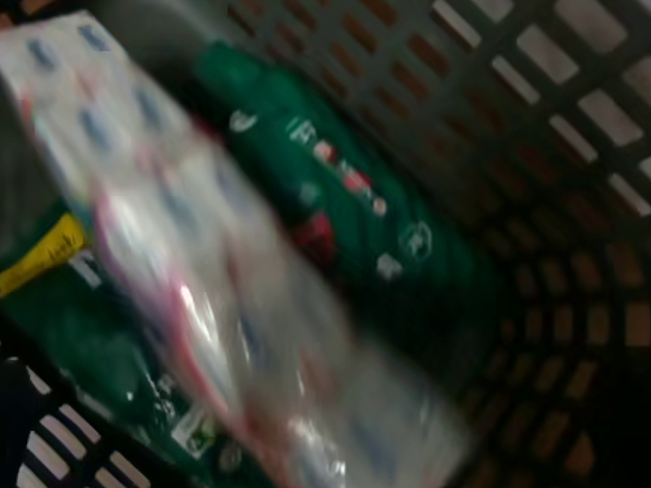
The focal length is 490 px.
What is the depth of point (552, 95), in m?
0.20
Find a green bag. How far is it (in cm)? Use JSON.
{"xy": [419, 279], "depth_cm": 25.1}
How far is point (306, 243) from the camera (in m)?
0.24
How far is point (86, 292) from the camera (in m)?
0.23
